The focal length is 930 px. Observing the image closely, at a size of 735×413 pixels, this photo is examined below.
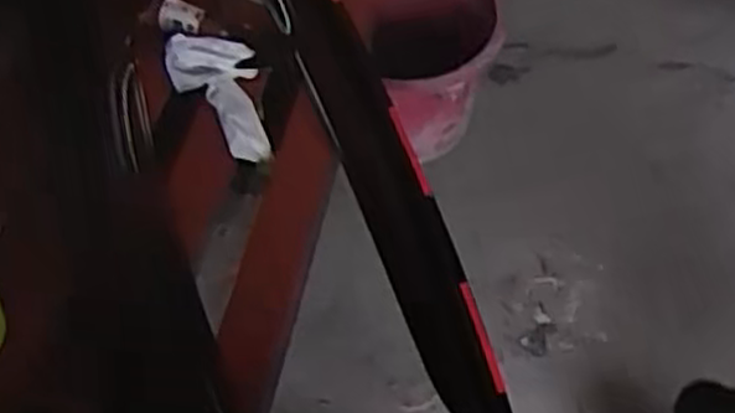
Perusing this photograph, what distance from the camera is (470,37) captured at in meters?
1.518

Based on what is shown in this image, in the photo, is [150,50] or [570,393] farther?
[570,393]

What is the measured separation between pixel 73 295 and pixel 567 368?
2.475 feet

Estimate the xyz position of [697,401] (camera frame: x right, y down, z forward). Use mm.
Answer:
(369, 218, 1023)

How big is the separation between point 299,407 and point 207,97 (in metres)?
0.471

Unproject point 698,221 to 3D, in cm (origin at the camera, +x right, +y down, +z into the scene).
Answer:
(61.5, 2.8, 170.1)

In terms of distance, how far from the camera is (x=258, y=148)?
3.072ft

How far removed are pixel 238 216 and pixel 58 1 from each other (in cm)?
42.2

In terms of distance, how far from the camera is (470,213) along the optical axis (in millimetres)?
1907

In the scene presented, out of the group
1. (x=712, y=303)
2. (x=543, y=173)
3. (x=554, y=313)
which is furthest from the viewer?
(x=543, y=173)

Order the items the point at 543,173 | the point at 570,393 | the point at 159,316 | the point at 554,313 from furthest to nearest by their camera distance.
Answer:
the point at 543,173, the point at 554,313, the point at 570,393, the point at 159,316

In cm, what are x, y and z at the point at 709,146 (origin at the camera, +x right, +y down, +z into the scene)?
(66.8, -11.6, 178.6)

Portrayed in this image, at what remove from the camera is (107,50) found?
1076 mm

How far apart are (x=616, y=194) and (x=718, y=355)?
0.352m

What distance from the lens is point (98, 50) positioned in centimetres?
108.6

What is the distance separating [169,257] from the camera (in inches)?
31.47

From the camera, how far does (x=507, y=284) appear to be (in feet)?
5.017

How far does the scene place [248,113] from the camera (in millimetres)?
938

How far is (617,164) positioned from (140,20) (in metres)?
1.065

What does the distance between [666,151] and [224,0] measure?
0.979 meters

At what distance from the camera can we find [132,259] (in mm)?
799

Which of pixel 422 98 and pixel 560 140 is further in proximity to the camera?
pixel 560 140
